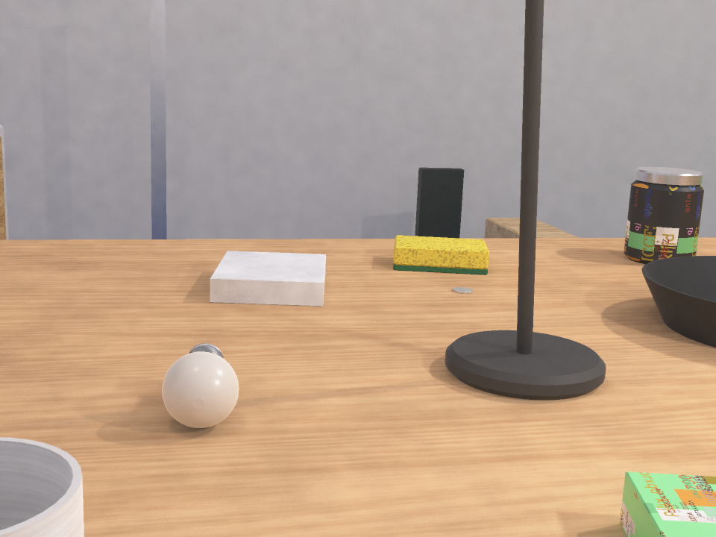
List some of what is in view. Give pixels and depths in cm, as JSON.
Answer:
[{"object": "sponge", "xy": [441, 255], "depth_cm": 100.0}, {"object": "box", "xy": [269, 279], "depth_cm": 84.0}]

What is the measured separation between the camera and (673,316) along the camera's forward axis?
79.7 cm

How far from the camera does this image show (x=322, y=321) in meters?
0.797

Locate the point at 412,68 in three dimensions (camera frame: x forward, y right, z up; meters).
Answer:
(4.001, 0.245, 0.893)

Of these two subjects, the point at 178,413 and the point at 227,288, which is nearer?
the point at 178,413

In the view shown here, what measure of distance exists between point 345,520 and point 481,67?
3.699 meters

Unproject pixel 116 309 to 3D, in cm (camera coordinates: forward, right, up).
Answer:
(80.6, -21.7, -3.7)

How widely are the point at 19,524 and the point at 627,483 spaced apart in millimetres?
296

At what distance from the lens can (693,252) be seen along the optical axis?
1.092 meters

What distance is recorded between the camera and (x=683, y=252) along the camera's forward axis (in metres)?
1.079

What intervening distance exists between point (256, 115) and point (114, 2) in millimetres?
830

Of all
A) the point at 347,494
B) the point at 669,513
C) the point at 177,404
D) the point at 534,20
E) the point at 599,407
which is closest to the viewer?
the point at 669,513

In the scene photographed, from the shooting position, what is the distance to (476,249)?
39.38 inches

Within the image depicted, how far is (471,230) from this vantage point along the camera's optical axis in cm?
412.3

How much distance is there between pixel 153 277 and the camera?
0.928 m

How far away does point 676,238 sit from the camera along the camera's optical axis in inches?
42.25

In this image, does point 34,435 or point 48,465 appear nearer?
point 48,465

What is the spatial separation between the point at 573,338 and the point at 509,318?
0.074 meters
